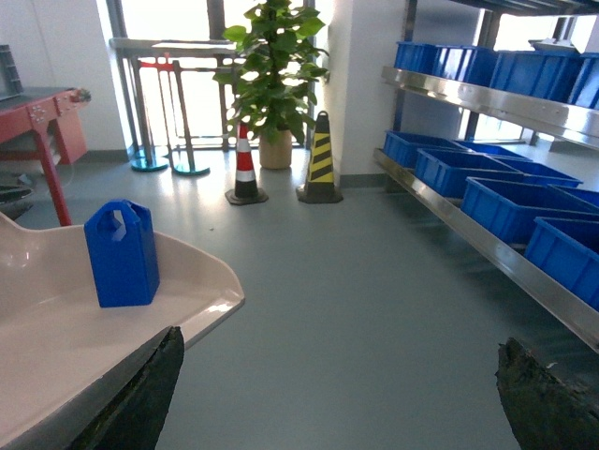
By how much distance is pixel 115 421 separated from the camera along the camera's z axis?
68mm

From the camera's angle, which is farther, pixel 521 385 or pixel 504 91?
pixel 504 91

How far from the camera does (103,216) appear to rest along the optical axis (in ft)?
1.042

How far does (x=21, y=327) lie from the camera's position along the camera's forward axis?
30.2 centimetres

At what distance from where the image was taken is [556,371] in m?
0.080

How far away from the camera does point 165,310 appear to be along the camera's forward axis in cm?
33.0

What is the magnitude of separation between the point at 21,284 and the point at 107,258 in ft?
0.260

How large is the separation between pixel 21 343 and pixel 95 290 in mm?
73

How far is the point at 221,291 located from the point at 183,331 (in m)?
0.058

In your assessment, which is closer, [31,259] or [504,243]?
[31,259]

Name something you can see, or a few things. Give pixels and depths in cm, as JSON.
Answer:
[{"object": "beige tray", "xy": [55, 348], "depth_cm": 28.6}]

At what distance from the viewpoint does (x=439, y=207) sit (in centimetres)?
201.5

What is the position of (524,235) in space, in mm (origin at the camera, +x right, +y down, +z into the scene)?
(913, 10, 1570)

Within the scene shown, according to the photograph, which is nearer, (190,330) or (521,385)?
(521,385)

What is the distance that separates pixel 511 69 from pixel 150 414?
1.814 m

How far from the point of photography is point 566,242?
4.288ft

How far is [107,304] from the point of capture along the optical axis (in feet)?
1.081

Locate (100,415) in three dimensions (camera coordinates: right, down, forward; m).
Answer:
(-0.037, 0.033, 0.066)
